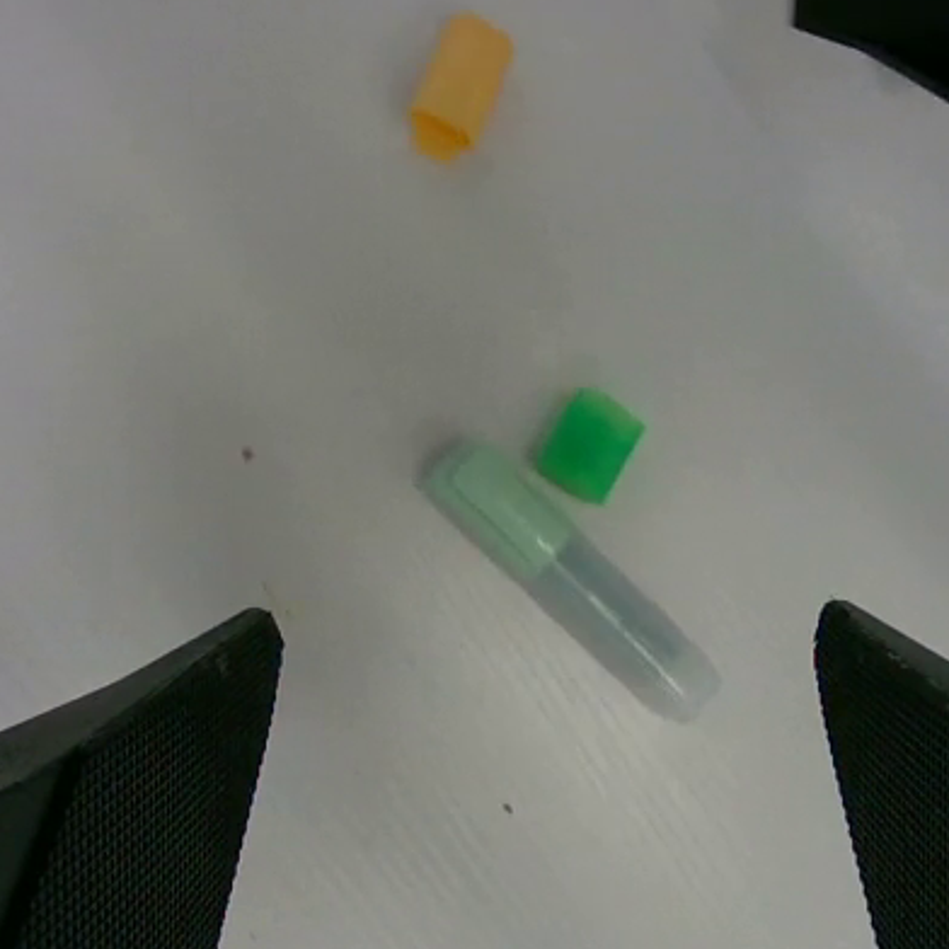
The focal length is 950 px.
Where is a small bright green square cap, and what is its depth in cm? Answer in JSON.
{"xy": [594, 436], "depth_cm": 30.9}
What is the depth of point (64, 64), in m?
0.281
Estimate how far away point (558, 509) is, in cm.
31.2
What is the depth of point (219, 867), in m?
0.123
